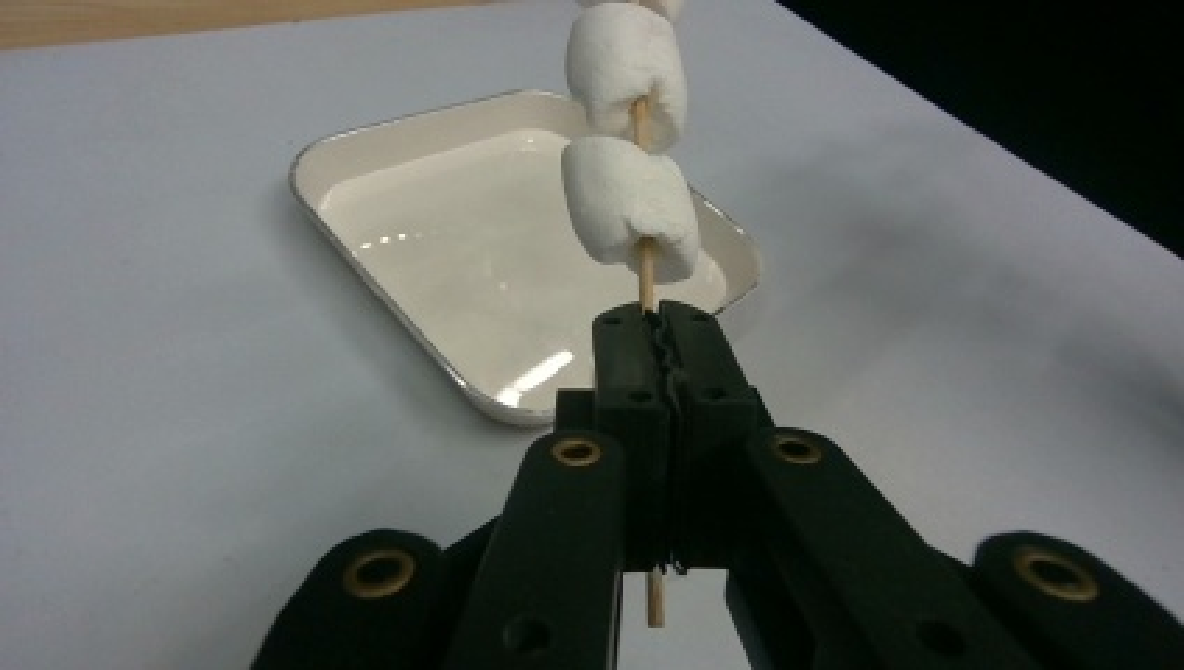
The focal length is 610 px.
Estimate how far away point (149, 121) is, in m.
0.246
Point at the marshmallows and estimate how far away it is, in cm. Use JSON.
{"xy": [629, 202], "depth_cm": 8.7}
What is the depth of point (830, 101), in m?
0.427
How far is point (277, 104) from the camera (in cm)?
27.3
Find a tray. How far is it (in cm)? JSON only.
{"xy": [420, 238], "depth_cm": 24.1}
